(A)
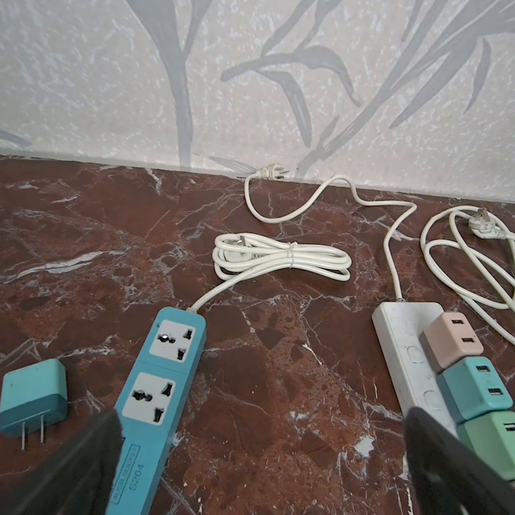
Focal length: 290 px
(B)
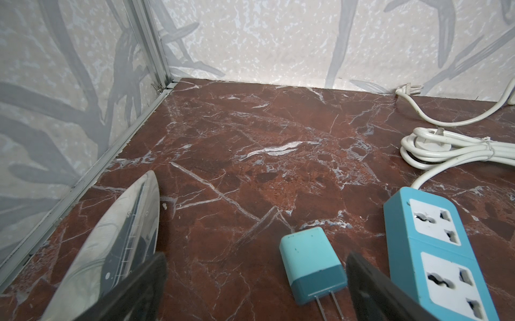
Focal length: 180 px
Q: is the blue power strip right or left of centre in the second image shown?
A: right
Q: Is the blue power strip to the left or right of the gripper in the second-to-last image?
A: left
